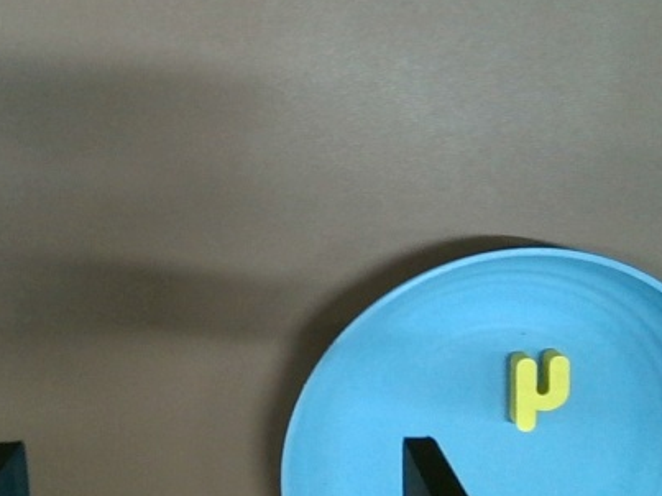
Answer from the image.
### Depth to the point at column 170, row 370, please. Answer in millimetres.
Somewhere near 276 mm.

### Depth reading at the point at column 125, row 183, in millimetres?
The camera is 255 mm from the point at column 125, row 183.

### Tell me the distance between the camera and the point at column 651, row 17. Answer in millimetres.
About 267 mm from the camera.

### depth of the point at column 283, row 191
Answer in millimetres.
The point at column 283, row 191 sits about 265 mm away.

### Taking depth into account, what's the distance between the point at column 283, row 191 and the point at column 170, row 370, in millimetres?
Close to 93 mm.

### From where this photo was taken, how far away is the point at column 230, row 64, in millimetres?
It's about 250 mm away.

